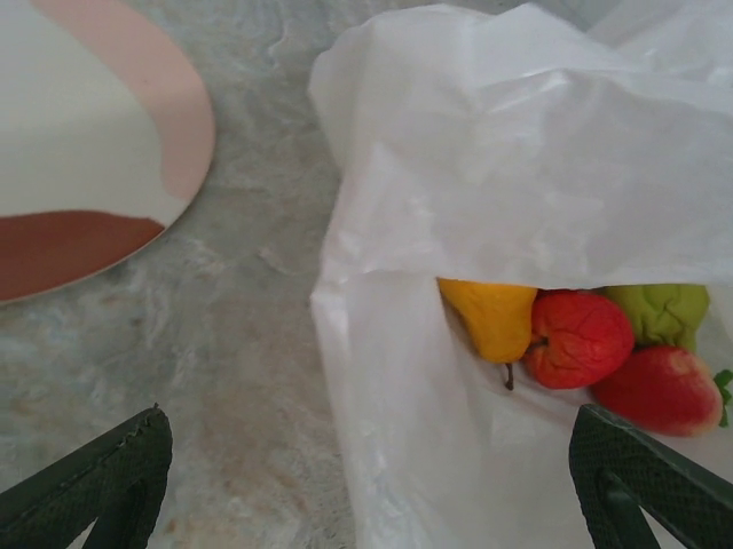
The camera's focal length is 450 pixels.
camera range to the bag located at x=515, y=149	110 mm
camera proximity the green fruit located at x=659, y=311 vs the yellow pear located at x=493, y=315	the yellow pear
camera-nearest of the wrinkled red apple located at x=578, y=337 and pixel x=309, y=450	pixel x=309, y=450
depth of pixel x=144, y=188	249 mm
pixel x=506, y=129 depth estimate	107 mm
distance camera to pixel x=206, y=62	322 mm
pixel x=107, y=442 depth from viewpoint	76 mm
